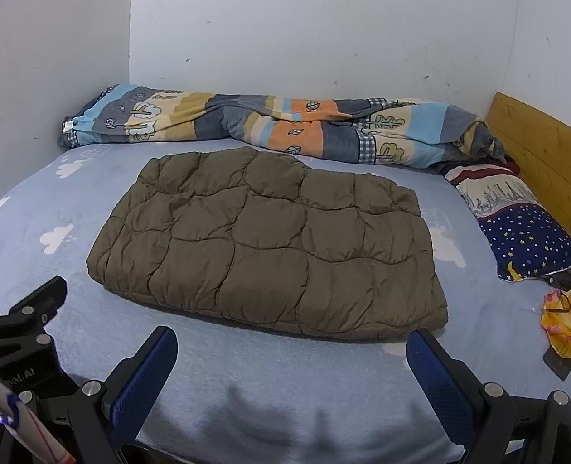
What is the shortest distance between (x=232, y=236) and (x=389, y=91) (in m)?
1.18

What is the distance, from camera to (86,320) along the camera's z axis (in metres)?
0.32

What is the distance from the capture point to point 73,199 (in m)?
0.57

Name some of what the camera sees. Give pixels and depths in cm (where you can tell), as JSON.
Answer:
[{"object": "rolled striped duvet", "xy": [278, 126], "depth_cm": 86.0}, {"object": "olive-brown quilted puffer garment", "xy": [270, 244], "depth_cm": 35.7}, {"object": "starry blue pillow", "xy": [523, 226], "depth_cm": 54.6}, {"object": "bed", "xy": [25, 216]}]

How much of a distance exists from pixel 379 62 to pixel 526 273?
1.07m

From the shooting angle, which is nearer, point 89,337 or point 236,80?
point 89,337

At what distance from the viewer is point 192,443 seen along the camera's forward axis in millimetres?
233

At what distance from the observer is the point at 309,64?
1.13 meters

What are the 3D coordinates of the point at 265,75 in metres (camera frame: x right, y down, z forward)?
(-0.099, -0.746, 1.176)

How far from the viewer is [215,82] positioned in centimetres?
121.2

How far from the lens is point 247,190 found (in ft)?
1.34

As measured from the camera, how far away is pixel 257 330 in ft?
1.19

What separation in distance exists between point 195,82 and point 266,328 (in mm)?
1306

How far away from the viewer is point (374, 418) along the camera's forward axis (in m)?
0.27

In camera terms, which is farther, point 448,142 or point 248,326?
point 448,142

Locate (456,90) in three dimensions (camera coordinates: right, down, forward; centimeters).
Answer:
(84.1, -72.2, 107.1)

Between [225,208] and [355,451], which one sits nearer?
[355,451]

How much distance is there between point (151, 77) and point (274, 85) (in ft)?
2.21
